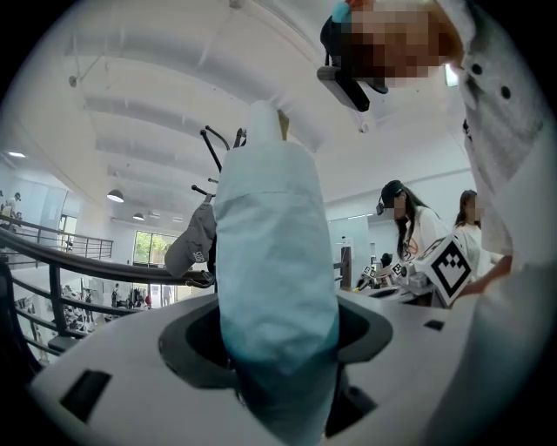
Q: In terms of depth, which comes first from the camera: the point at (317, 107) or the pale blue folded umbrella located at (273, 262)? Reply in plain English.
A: The nearer one is the pale blue folded umbrella located at (273, 262).
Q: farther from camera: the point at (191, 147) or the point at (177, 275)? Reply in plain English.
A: The point at (191, 147) is more distant.
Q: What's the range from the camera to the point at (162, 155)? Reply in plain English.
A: The depth is 2.69 m.
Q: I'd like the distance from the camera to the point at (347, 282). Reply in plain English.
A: The depth is 1.95 m.
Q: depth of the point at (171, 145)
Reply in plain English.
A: That's 2.47 m.
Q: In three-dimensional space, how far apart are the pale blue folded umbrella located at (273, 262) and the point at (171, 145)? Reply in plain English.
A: Around 4.09 m.
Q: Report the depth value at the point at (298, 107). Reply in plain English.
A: It's 1.87 m away.
